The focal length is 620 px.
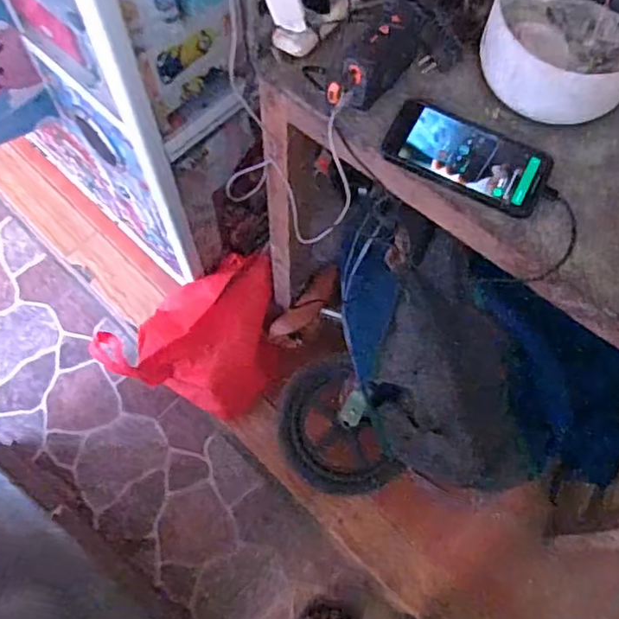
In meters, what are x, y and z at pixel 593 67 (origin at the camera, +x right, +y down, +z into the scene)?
(0.275, -0.234, 0.603)

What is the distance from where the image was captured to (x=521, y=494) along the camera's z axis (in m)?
1.198

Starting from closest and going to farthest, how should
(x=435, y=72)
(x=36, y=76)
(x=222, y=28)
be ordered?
(x=435, y=72)
(x=222, y=28)
(x=36, y=76)

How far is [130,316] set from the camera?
1459 mm

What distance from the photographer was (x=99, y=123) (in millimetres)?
922

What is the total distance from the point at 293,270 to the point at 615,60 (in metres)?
0.707

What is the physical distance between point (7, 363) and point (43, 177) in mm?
452

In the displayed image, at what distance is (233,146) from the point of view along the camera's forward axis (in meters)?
1.023

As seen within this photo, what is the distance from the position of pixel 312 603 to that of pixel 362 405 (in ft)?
1.634

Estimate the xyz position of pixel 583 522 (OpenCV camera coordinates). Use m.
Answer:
(0.517, 0.403, 1.161)

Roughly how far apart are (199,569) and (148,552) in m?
0.118

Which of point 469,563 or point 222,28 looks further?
point 469,563

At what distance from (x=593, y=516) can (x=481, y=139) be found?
844 millimetres

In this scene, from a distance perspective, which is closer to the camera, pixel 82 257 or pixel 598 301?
pixel 598 301

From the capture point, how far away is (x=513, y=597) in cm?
119.8

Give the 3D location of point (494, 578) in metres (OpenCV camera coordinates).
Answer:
(0.364, 0.532, 1.211)

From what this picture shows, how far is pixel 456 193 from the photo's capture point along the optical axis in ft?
2.016

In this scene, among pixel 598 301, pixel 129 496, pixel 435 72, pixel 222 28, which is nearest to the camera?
pixel 598 301

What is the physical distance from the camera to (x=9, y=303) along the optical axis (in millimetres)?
1509

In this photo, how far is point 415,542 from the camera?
124.1 cm

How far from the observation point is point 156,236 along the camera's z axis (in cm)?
116.3

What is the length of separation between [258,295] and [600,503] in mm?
766

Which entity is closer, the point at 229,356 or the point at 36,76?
the point at 36,76
